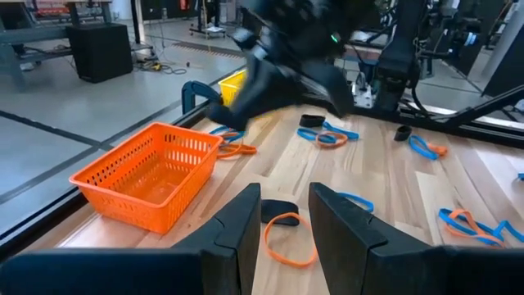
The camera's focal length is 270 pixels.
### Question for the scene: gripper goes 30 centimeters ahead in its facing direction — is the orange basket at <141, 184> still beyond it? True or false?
False.

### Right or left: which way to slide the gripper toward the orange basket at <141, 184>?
Hmm, left.

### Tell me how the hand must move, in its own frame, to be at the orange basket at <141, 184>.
Move 17.6 centimeters left, 11.1 centimeters down and 22.2 centimeters forward.

